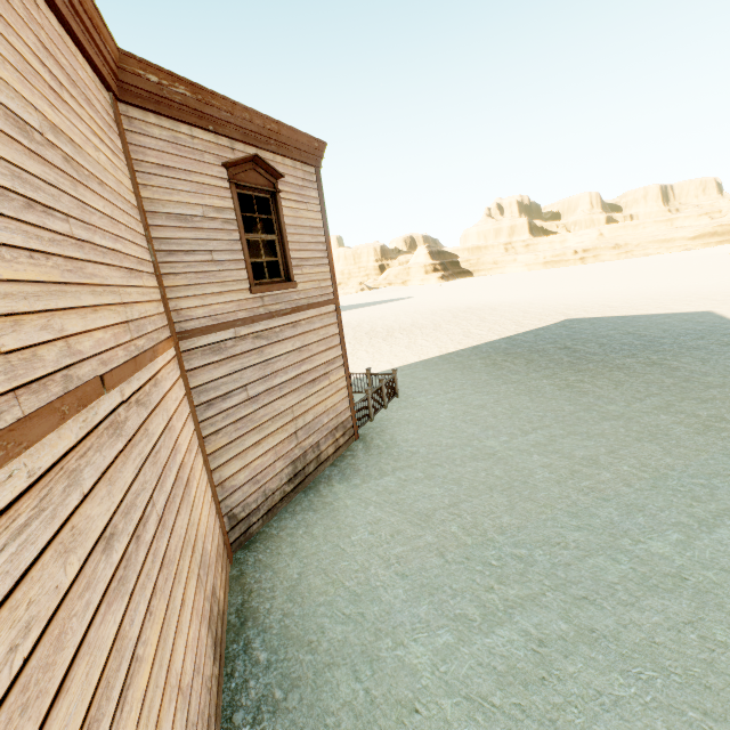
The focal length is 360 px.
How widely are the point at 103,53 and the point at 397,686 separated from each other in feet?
24.1

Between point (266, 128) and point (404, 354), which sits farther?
point (404, 354)

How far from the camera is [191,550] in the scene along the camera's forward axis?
3.87m

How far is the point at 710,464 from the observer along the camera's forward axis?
6691 millimetres

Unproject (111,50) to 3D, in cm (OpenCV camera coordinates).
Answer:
(-285, -352, 409)

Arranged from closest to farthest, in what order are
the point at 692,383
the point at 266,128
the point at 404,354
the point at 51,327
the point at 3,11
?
the point at 51,327, the point at 3,11, the point at 266,128, the point at 692,383, the point at 404,354

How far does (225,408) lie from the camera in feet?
19.3

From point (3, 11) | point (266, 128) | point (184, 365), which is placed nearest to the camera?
point (3, 11)

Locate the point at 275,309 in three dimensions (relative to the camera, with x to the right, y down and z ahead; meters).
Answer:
(-1.70, -1.05, 6.93)

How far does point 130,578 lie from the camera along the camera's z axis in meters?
2.40

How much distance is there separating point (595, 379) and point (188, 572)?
12.3 metres

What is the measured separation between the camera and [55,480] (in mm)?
1822

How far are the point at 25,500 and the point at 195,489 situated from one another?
3210 millimetres

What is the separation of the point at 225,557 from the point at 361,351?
15781mm

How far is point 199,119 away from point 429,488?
7288 mm

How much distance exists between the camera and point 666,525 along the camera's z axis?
5434 millimetres

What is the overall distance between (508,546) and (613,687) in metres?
1.95

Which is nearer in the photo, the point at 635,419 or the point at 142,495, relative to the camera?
the point at 142,495

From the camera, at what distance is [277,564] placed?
570 centimetres

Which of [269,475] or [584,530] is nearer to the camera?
[584,530]

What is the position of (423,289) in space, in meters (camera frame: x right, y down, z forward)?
(11.78, -15.21, 73.19)

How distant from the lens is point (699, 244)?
244 feet

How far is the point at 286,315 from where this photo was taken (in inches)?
283
